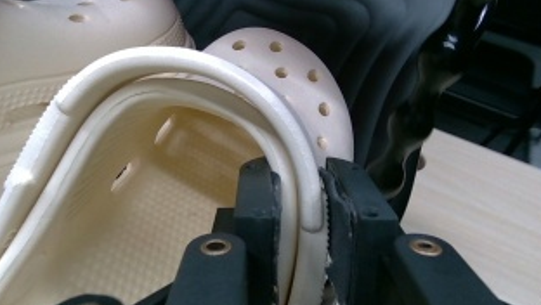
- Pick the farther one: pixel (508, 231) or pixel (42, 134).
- pixel (508, 231)
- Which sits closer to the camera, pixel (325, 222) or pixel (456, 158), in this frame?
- pixel (325, 222)
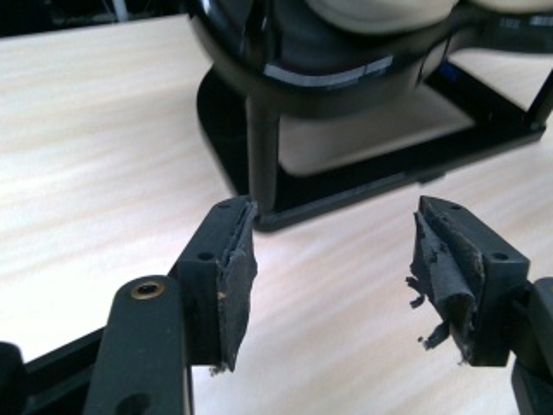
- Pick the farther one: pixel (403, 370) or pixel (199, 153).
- pixel (199, 153)
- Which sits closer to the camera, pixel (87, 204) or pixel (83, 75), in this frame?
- pixel (87, 204)
